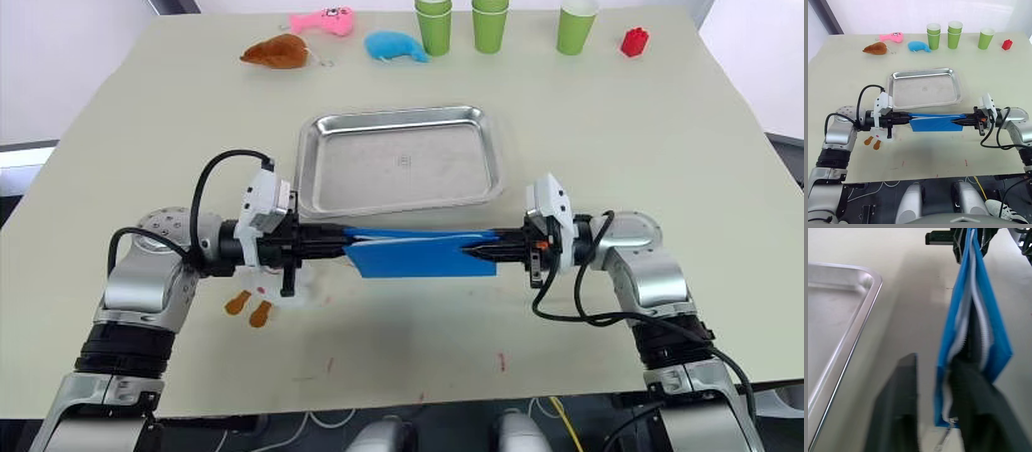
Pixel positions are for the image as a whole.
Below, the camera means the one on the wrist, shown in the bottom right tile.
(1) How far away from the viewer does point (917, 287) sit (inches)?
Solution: It's 11.2 inches away.
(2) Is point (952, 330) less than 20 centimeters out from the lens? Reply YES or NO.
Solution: YES
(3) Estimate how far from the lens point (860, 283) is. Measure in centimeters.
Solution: 25.7 centimeters.
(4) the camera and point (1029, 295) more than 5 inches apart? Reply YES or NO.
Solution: YES
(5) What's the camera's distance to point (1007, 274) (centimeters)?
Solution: It's about 32.6 centimeters away.
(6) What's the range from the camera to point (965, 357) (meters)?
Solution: 0.090 meters from the camera.
